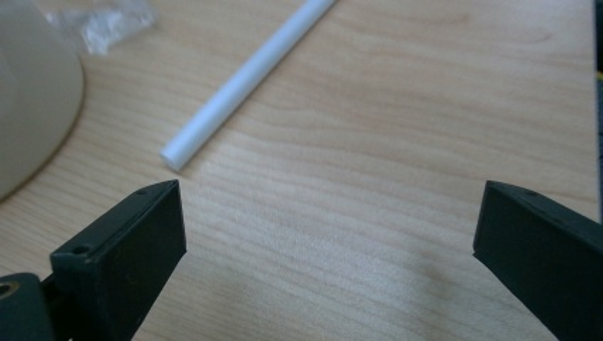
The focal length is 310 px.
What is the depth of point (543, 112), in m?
0.142
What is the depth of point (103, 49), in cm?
17.4
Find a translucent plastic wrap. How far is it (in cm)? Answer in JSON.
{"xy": [94, 27], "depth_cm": 17.8}
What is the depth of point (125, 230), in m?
0.063
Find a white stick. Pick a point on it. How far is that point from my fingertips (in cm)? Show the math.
Where the fingertips would meet: pixel (325, 188), depth: about 11.2 cm
White stick: pixel (178, 151), depth: about 13.4 cm
Ahead = object depth - fingertip depth = 13.4 - 11.2 = 2.2 cm
Right of the fingertips: about -6.2 cm
Down from the fingertips: about -1.5 cm
Distance = sqrt(ahead^2 + right^2 + down^2) = sqrt(2.2^2 + (-6.2)^2 + (-1.5)^2) = 6.7 cm
